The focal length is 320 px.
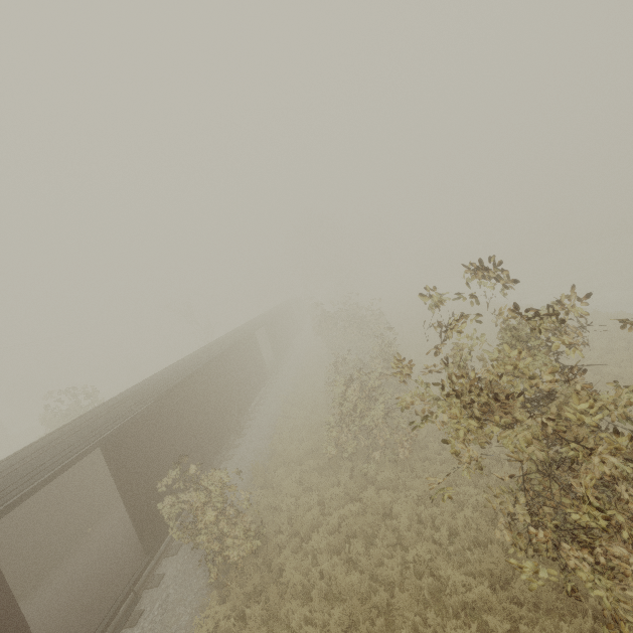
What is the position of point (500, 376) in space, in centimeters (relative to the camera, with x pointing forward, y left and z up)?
(487, -279, -92)

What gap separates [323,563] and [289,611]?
56.6 inches

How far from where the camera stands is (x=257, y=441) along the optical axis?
1678 centimetres

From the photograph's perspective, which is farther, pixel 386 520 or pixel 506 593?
pixel 386 520

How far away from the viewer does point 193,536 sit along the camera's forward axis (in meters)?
9.15

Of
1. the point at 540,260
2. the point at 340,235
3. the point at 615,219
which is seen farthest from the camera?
the point at 615,219

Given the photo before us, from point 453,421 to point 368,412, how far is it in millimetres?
7727

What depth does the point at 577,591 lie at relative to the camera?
492 centimetres

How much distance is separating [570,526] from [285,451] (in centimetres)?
1193

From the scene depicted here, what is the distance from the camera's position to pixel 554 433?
15.8ft

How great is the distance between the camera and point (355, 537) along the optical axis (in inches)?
378

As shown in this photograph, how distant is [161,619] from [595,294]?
3307cm

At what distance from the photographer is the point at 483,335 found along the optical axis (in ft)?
19.6

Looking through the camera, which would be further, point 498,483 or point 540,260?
point 540,260

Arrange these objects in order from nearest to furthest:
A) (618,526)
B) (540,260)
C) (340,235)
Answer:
(618,526)
(540,260)
(340,235)

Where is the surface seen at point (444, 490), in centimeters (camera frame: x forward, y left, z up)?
(480, -191, -261)

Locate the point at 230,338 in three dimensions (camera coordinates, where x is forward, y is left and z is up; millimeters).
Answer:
(20476, 5433, -1421)

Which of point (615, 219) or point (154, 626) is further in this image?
point (615, 219)

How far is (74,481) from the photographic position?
10861mm
